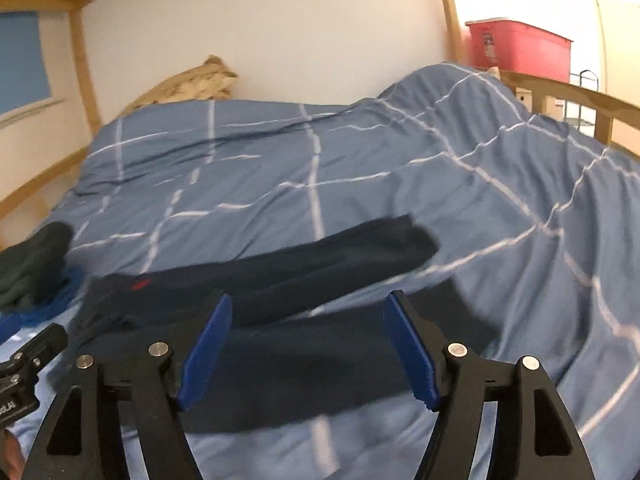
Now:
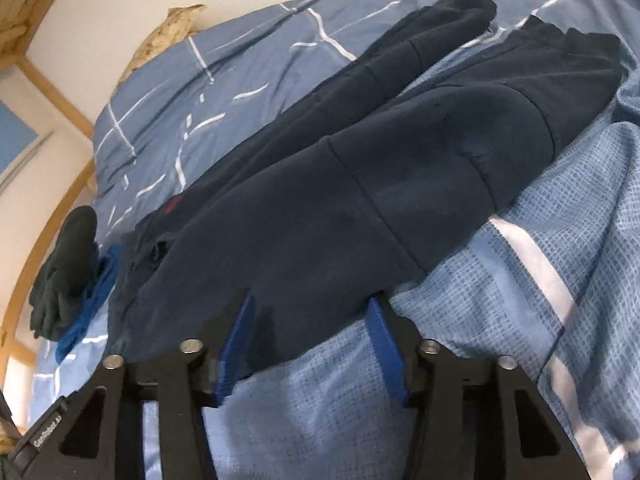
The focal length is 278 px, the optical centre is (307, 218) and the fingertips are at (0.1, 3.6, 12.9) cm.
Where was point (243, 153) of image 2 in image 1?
[206, 281]
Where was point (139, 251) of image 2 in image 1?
[105, 310]
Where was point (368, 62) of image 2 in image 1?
[317, 257]
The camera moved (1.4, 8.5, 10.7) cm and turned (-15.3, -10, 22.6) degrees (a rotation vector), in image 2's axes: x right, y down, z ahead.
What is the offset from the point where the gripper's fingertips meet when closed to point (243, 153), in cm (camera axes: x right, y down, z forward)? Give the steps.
Match in image 1: (206, 281)
Lens distortion: too large to triangulate
Depth ≈ 26.3 cm
Right of the camera ≈ -6.3 cm
Down from the camera ≈ -6.5 cm
Offset = (right, down, depth) − fingertips = (-6.3, -6.5, 26.3) − (0.1, 3.6, 12.9) = (-6.4, -10.1, 13.4) cm
Would closing now pinch that exact spot? no
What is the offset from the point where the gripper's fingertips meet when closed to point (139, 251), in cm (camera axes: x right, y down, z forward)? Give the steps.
Match in image 1: (105, 310)
Lens distortion: too large to triangulate
Depth ≈ 26.1 cm
Right of the camera ≈ -18.3 cm
Down from the camera ≈ 3.6 cm
Offset = (right, down, depth) − fingertips = (-18.3, 3.6, 26.1) − (0.1, 3.6, 12.9) = (-18.4, 0.0, 13.2) cm
Would closing now pinch that exact spot? no
